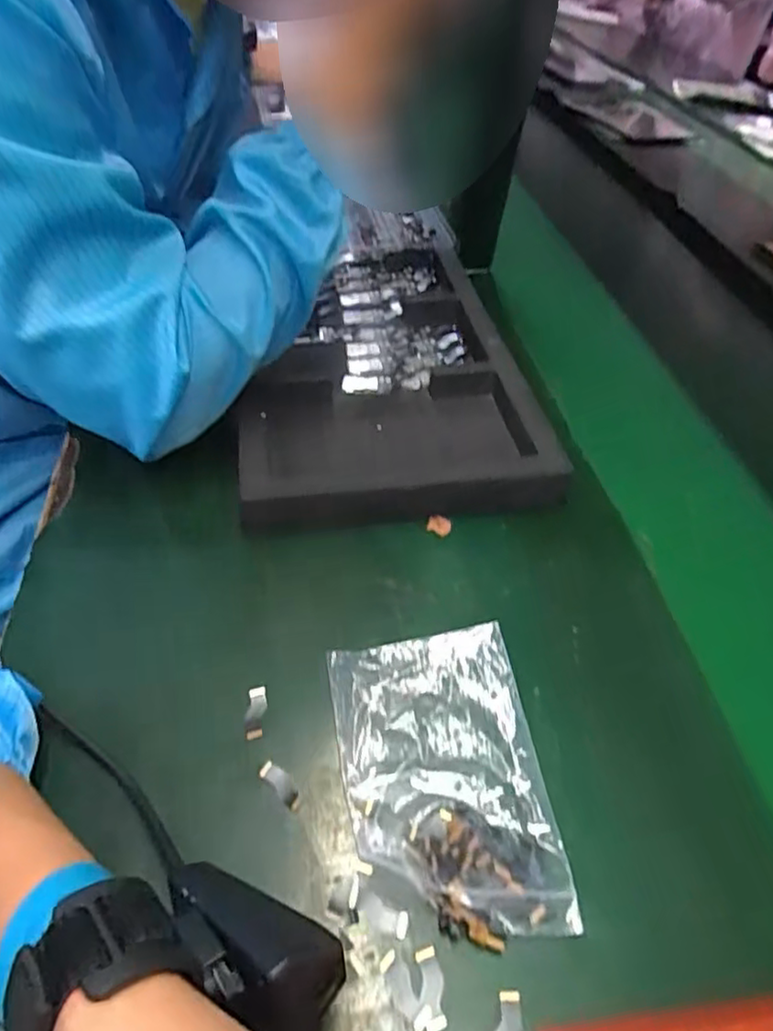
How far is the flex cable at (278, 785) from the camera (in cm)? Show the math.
Opposite edges: (263, 764), (299, 804)
True size ≈ 2.6 cm
Size in the image = sqrt((299 - 263)^2 + (804 - 764)^2) = 54 px
Focal length ≈ 650 px
Distance = focal length * true size / size in the image = 650 * 2.6 / 54 = 31.3 cm
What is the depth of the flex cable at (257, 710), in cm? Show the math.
Opposite edges: (260, 686), (251, 740)
True size ≈ 2.9 cm
Size in the image = sqrt((260 - 251)^2 + (740 - 686)^2) = 55 px
Distance = focal length * true size / size in the image = 650 * 2.9 / 55 = 34.3 cm
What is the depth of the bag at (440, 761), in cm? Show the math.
Opposite edges: (433, 634), (501, 939)
True size ≈ 15.3 cm
Size in the image = sqrt((501 - 433)^2 + (939 - 634)^2) = 312 px
Distance = focal length * true size / size in the image = 650 * 15.3 / 312 = 31.9 cm
